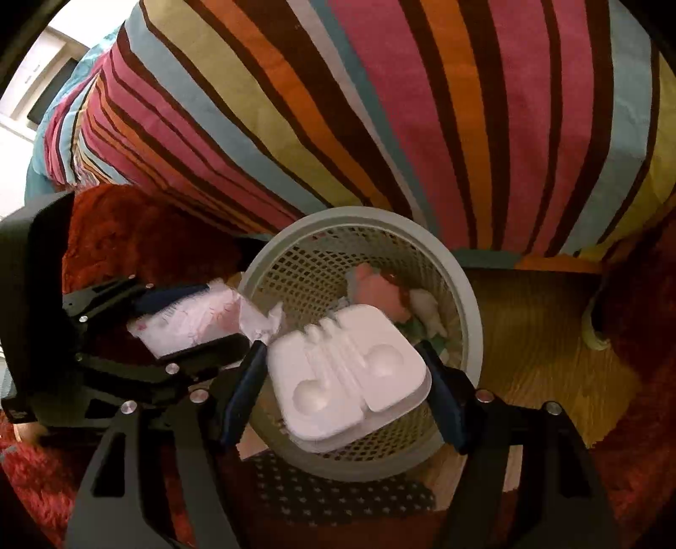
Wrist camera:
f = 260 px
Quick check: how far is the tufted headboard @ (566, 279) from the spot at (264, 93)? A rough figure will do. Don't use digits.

not in view

How much distance separates the camera from the white moulded plastic tray? A rough figure will do. Don't use digits.

ten centimetres

Find the distance between the striped bedspread @ (380, 106) and the camera. A rough figure will do. Don't use digits.

twelve centimetres

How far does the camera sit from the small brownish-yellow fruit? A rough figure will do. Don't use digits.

not in frame

